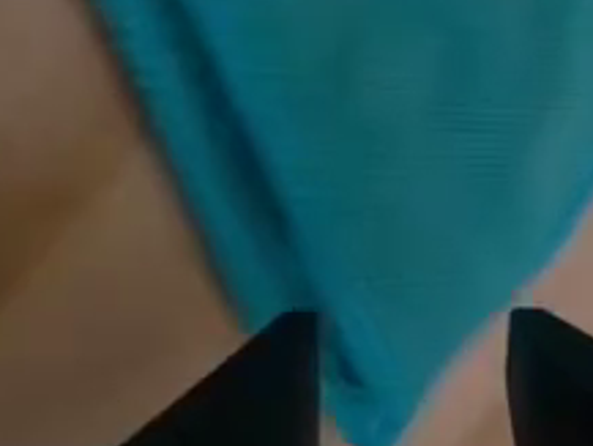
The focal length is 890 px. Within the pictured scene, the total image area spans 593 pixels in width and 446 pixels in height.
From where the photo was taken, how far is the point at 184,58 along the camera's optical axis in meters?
0.099

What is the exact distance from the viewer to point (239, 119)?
4.10 inches

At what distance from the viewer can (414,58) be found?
119mm

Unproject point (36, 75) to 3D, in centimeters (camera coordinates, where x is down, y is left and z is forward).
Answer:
(-1.4, 2.5, 8.7)

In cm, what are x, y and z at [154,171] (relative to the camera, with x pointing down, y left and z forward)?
(-0.6, 1.6, 10.0)

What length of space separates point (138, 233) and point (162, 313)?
0.011m

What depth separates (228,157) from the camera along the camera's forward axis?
106 mm

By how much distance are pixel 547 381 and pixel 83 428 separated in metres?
0.051

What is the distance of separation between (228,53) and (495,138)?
0.169 feet

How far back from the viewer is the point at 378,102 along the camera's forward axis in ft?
0.383

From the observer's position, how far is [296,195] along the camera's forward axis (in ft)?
0.362

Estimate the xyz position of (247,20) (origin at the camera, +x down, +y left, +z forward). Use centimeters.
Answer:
(-2.3, 0.5, 10.1)

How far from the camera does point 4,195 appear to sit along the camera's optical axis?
8.8 cm

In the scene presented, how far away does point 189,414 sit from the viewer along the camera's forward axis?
0.244 ft

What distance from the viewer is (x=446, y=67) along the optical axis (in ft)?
0.406
